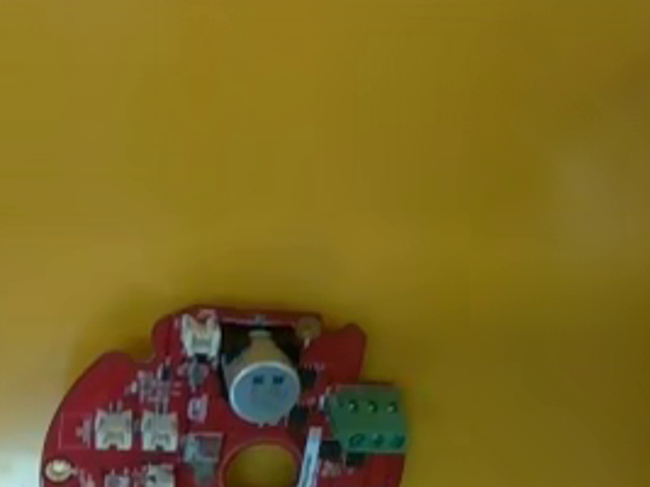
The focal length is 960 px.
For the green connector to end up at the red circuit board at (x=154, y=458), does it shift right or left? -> Left
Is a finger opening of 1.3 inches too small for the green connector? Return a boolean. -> False
